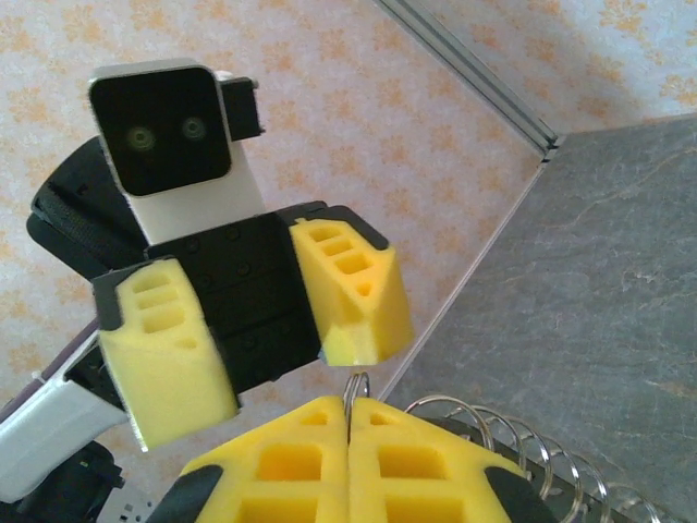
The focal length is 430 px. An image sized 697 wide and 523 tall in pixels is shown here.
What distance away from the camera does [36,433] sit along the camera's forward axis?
31.5 cm

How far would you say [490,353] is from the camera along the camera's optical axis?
58.3cm

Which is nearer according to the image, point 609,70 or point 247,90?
point 247,90

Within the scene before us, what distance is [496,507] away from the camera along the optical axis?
0.054 m

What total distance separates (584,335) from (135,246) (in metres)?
0.459

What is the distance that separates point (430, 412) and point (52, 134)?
70.2 centimetres

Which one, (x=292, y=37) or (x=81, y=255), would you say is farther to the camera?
(x=292, y=37)

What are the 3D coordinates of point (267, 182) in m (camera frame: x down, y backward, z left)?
(-0.128, -0.722, 0.145)

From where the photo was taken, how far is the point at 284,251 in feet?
0.581

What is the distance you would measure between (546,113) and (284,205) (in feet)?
1.594

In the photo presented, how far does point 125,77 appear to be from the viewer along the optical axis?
0.139m

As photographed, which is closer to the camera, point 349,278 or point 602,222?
point 349,278

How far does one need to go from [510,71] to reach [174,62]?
0.685m

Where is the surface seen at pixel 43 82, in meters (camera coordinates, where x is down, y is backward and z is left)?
(-0.259, -0.623, 0.458)

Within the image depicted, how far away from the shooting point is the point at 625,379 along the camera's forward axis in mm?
406

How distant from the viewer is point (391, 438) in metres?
0.072

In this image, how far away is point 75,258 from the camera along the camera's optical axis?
234mm
